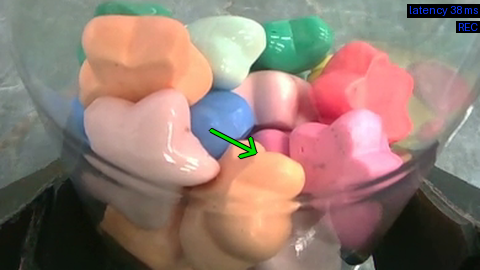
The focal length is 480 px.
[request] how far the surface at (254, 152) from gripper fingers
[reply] 7.0 centimeters
